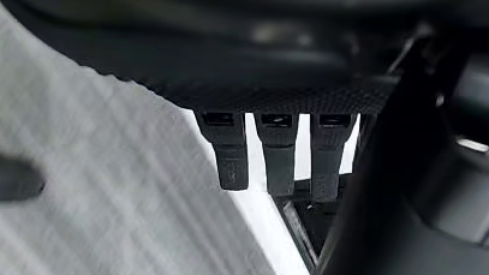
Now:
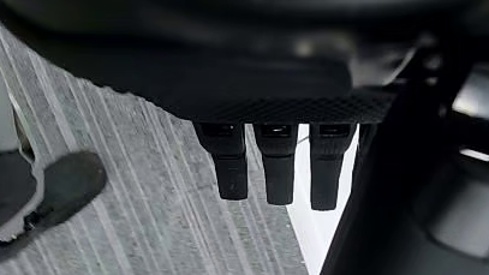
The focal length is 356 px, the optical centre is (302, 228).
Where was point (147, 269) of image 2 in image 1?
out of view
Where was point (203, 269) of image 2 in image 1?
[53, 76]
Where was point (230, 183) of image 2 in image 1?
moved
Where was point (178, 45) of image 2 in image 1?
on the gripper
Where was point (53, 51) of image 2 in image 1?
on the gripper
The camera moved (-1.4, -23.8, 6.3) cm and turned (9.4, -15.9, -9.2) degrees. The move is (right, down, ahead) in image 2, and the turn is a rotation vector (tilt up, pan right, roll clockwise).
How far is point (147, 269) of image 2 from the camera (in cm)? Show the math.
In image 1: out of view, so can't triangulate
Depth ≈ 54.5 cm
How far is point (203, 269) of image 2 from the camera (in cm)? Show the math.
In image 1: (53, 76)
Lens distortion: small
Without the rotation = (53, 76) rotated by (-9.4, 15.9, 9.2) degrees = (205, 131)
Shift in y = 131 - 269 = -138 px
Pixels from centre = 131 - 228 = -97 px
Depth = (focal length × move down - pixels from centre × move ahead) / shift = (356 × (-23.8) - (-97) × 6.3) / (-138) = (-8472.8 - (-611.1)) / (-138) = -7861.7 / (-138) = 57.0 cm
